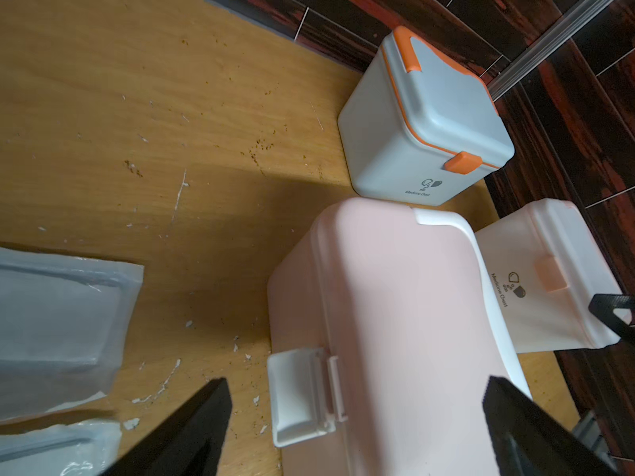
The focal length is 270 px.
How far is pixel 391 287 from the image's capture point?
16.1cm

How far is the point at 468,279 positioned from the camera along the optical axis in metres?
0.197

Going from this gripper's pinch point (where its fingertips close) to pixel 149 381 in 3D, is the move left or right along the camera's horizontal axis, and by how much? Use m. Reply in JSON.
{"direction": "left", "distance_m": 0.139}

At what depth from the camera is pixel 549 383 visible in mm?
454

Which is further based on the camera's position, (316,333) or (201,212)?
(201,212)

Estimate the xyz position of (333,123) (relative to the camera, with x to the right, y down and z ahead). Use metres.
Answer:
(0.029, -0.172, 0.433)

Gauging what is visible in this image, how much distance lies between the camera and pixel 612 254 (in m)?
0.446

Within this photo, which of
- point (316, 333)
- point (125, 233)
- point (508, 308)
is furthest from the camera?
point (508, 308)

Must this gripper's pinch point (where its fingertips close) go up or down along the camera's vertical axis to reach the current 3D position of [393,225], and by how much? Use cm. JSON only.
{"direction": "up", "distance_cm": 5.9}

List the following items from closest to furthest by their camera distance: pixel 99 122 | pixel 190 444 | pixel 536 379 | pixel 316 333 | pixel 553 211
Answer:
pixel 190 444 < pixel 316 333 < pixel 99 122 < pixel 553 211 < pixel 536 379

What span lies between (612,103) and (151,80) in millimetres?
766

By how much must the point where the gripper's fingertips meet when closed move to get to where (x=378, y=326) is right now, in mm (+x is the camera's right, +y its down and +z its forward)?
(23, -4, 54)

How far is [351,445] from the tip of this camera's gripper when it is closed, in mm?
68

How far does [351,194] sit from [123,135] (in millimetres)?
261

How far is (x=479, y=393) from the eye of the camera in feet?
0.521

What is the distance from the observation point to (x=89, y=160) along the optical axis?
26.0 centimetres

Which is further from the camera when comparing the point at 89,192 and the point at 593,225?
the point at 593,225

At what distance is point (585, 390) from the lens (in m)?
0.479

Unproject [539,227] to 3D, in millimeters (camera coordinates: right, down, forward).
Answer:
(333, -14, 359)

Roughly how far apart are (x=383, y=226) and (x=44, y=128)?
0.953 feet

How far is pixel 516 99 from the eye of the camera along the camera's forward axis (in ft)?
1.987

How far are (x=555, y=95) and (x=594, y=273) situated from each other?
0.421 metres

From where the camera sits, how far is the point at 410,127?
287 millimetres

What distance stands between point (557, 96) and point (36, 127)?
32.93 inches

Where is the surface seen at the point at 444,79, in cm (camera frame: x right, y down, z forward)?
(16.3, -18.8, 32.3)

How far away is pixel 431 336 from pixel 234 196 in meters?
0.240

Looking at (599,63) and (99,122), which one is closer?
(99,122)
